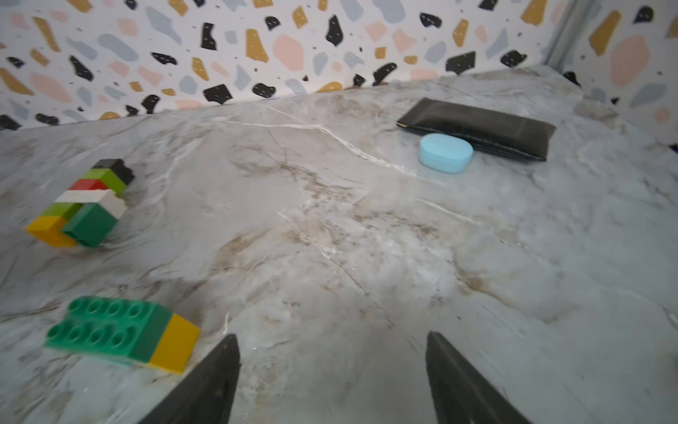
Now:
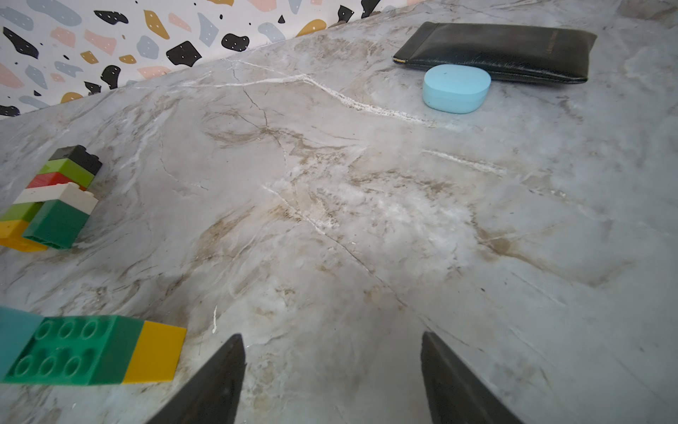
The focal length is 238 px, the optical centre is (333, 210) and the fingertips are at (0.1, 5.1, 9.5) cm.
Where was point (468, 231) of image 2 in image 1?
[449, 269]
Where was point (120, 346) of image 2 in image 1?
[153, 330]
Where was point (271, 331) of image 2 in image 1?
[276, 337]
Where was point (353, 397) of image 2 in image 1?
[344, 400]
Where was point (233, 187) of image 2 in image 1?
[252, 211]
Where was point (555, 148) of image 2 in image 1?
[522, 210]
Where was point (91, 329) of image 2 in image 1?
[136, 310]
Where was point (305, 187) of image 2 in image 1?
[315, 218]
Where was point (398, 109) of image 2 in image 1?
[398, 162]
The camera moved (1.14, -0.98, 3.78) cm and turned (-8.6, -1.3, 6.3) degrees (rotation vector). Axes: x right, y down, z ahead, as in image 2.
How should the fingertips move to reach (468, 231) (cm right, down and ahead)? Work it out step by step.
Match in image 1: (449, 269)
Lens distortion: small
Corrected for the turn = (449, 269) rotated by (8.6, 1.3, -6.3) degrees = (457, 220)
Shift in x = 457 - 468 = -11 px
Pixels from centre = 457 - 333 = 124 px
Depth = (focal length * move right - pixels from centre * move ahead) / shift = (238 * 1.14 - 124 * 3.78) / (-11) = (271.32 - 468.72) / (-11) = -197.4 / (-11) = 17.9 cm
Right of the camera = (x - centre x) * depth / focal length = (468 - 333) * 17.9 / 238 = 10.2 cm
Down from the camera = (y - centre y) * depth / focal length = (231 - 210) * 17.9 / 238 = 1.6 cm
Offset = (right, down, depth) - fingertips = (10.2, 1.6, 17.9) - (0.1, 5.1, 9.5) = (10.1, -3.5, 8.4) cm
Would closing now pinch that exact spot? no
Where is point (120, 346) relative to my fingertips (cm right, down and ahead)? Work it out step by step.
Match in image 1: (153, 330)
Lens distortion: small
Corrected for the turn = (153, 330) rotated by (8.6, 1.3, -6.3) degrees = (184, 303)
Shift in x = 184 - 120 = 64 px
Pixels from centre = 184 - 333 = -149 px
Depth = (focal length * move right - pixels from centre * move ahead) / shift = (238 * 1.14 - (-149) * 3.78) / 64 = (271.32 - (-563.22)) / 64 = 834.54 / 64 = 13.0 cm
Right of the camera ~ -11.6 cm
Down from the camera ~ 7.0 cm
Offset = (right, down, depth) - fingertips = (-11.6, 7.0, 13.0) - (0.1, 5.1, 9.5) = (-11.7, 1.9, 3.5) cm
Would closing now pinch that exact spot? no
